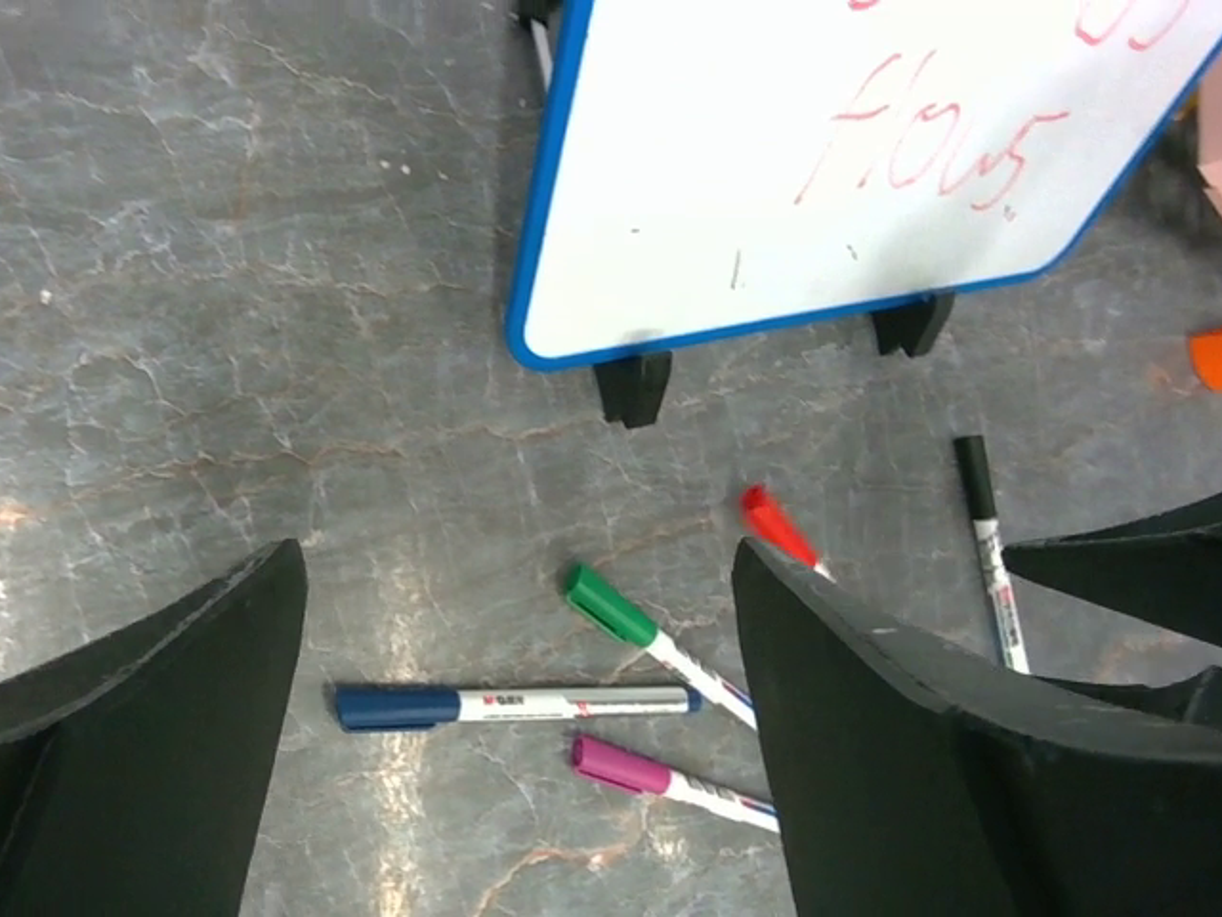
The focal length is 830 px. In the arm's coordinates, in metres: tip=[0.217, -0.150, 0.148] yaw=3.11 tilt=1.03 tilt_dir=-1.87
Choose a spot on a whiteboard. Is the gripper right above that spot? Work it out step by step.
Whiteboard: at (818, 157)
Going straight down, the gripper lands at: (351, 552)
Offset right in the image ≈ 0.133 m
Offset up in the image ≈ 0.129 m
Image right, in the arm's axes = (cos(yaw), sin(yaw)) = (cos(3.11), sin(3.11)) = (-1.000, 0.032)
Image up, in the arm's axes = (-sin(yaw), cos(yaw)) = (-0.032, -1.000)
Move = offset right × image right + offset up × image up = 0.133 × (-1.000, 0.032) + 0.129 × (-0.032, -1.000) = (-0.137, -0.125) m
New position = tip + move = (0.217, -0.150) + (-0.137, -0.125) = (0.080, -0.275) m
Distance to move = √((-0.137)² + (-0.125)²) = 0.185 m
Lined up (within 0.02 m)? 0.185 ≥ 0.02, so no
